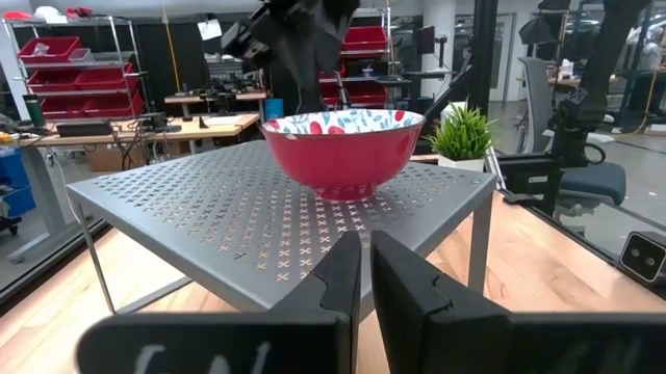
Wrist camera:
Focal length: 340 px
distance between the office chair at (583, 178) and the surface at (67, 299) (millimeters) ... 1224
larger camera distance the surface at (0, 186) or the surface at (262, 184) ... surface at (0, 186)
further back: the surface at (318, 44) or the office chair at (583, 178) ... office chair at (583, 178)
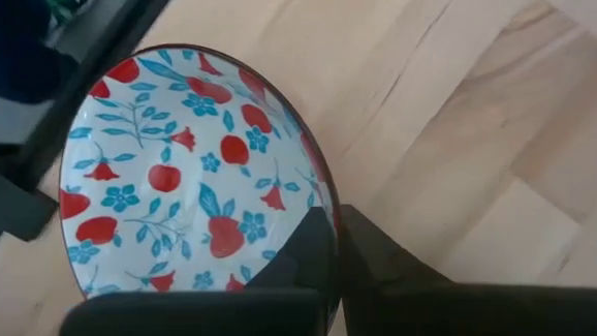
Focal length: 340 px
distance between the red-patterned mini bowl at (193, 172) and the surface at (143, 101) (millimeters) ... 37
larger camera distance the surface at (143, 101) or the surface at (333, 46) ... surface at (333, 46)
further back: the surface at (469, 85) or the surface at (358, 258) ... surface at (469, 85)
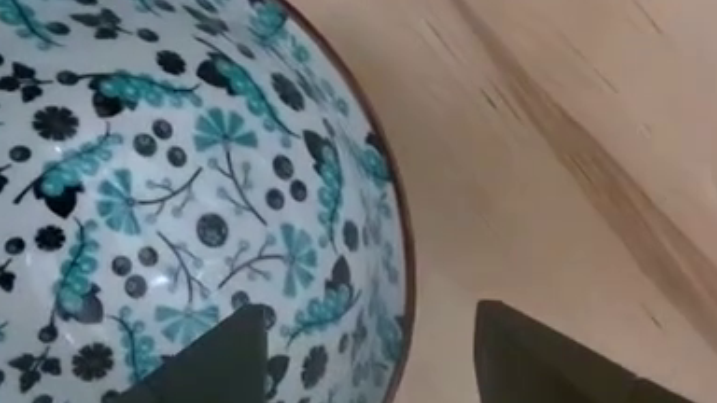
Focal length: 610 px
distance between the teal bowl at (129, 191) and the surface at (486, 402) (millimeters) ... 104
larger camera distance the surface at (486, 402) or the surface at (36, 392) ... surface at (36, 392)
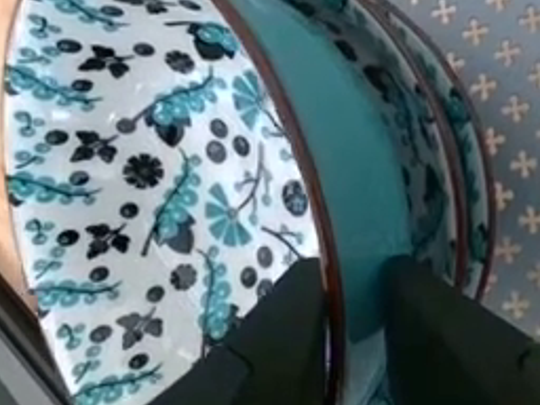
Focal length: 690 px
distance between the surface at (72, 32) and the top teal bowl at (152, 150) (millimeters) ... 37
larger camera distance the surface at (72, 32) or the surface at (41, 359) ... surface at (41, 359)
